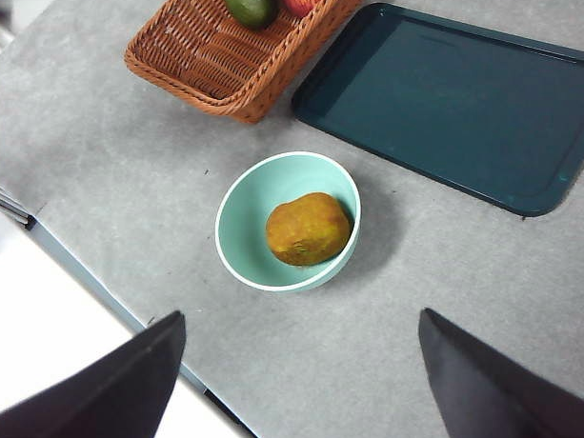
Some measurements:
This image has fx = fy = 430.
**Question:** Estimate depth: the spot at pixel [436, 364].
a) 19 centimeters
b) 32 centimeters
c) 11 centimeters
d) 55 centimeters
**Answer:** c) 11 centimeters

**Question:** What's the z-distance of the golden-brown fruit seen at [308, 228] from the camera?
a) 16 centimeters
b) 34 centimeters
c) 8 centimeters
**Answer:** b) 34 centimeters

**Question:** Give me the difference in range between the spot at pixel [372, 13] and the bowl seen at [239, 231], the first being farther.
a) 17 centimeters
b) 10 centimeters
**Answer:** b) 10 centimeters

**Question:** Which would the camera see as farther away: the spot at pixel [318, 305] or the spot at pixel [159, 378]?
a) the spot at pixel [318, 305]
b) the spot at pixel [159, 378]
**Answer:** a) the spot at pixel [318, 305]

